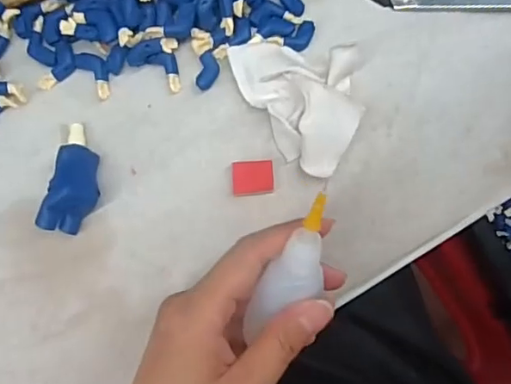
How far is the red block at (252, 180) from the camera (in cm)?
28.4
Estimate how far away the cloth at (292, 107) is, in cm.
28.2
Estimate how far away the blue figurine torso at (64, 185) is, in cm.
27.3
